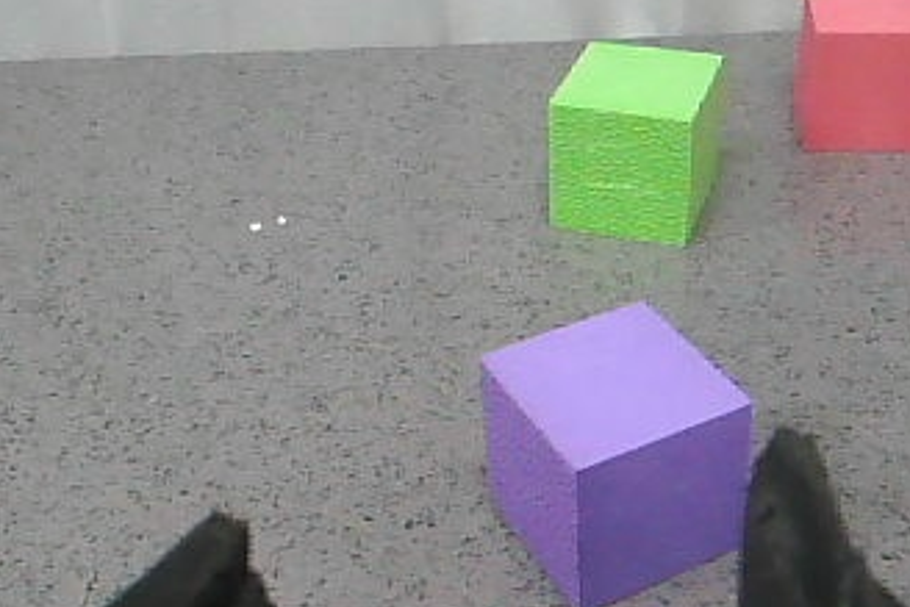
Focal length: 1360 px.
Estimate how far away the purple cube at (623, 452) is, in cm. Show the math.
Actual span ~ 8.1 cm
Endpoints: (569, 327), (675, 571)
Apparent span = sqrt((675 - 569)**2 + (571 - 327)**2) = 266 px
Depth = focal length * actual span / apparent span = 1360 * 8.1 / 266 = 41.4 cm
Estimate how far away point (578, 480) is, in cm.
37.2
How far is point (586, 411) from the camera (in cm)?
39.1
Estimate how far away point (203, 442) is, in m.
0.48
